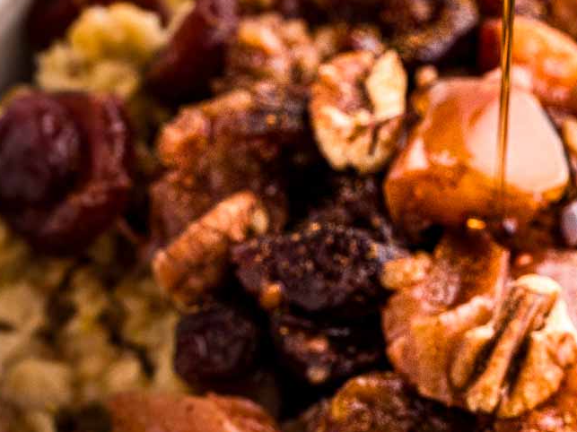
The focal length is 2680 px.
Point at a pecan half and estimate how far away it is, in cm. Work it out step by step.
Position in the image: (477, 329)
Endpoints: (385, 276), (563, 379)
Apparent size = √((563 − 385)² + (379 − 276)²) = 206 px
Real size ≈ 2.5 cm
Distance from the camera = focal length × real size ÷ apparent size = 2680 × 2.5 ÷ 206 = 32.5 cm
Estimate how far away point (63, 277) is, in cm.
37.7
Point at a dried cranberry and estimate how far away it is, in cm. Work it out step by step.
Position in the image: (316, 270)
Endpoints: (235, 268), (382, 270)
Apparent size = √((382 − 235)² + (270 − 268)²) = 147 px
Real size ≈ 1.9 cm
Distance from the camera = focal length × real size ÷ apparent size = 2680 × 1.9 ÷ 147 = 34.6 cm
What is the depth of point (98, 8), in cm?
39.8
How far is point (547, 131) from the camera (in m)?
0.355
